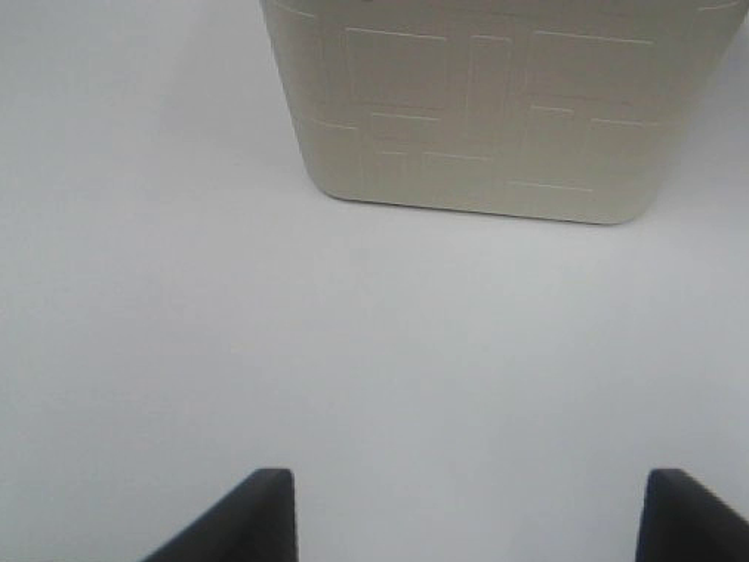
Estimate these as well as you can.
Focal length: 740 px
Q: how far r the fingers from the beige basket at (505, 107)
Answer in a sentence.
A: The gap is 11.5 inches.
